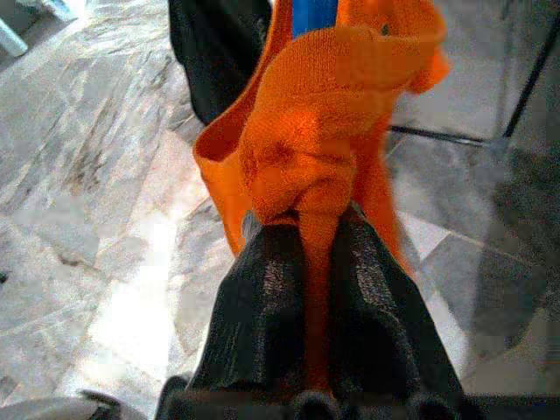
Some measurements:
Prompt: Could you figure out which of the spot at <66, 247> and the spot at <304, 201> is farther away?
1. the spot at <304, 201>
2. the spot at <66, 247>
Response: 2. the spot at <66, 247>

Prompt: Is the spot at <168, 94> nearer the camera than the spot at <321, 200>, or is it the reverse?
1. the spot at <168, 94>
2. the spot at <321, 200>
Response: 2. the spot at <321, 200>

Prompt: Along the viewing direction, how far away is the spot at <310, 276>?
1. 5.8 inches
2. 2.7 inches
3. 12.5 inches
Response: 2. 2.7 inches

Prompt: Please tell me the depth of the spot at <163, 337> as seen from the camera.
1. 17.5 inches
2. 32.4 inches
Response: 2. 32.4 inches

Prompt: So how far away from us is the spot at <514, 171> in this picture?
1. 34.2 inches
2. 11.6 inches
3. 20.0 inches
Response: 1. 34.2 inches

